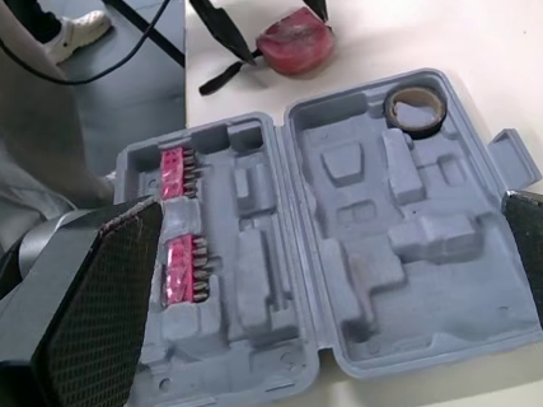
(1) depth from camera for the spot at (127, 327)
(Unit: meters)
Solution: 0.081
(2) depth from camera for the spot at (375, 64)
(Unit: meters)
Solution: 0.398
(3) depth from camera for the spot at (41, 177)
(Unit: meters)
Solution: 0.813
(4) depth from camera for the spot at (295, 221)
(Unit: meters)
Solution: 0.312
(5) depth from camera for the spot at (385, 118)
(Unit: meters)
Solution: 0.354
